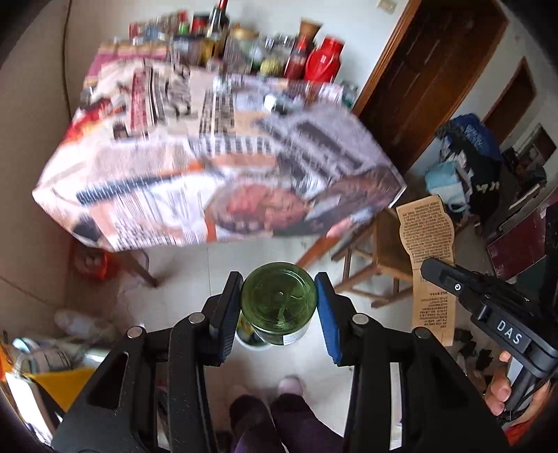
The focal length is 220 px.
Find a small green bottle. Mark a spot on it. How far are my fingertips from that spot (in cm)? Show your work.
Where the fingertips would meet: pixel (279, 280), depth ≈ 13.1 cm
Small green bottle: pixel (278, 299), depth ≈ 10.7 cm
Forward = object depth − fingertip depth = 10.7 − 13.1 = -2.4 cm
Right of the fingertips ≈ 0.0 cm
Down from the fingertips ≈ 0.4 cm
Straight-line distance = √(forward² + right² + down²) = √((-2.4)² + 0.0² + 0.4²) = 2.4 cm
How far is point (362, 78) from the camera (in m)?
0.889
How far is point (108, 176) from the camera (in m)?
0.258
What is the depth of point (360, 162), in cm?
42.6
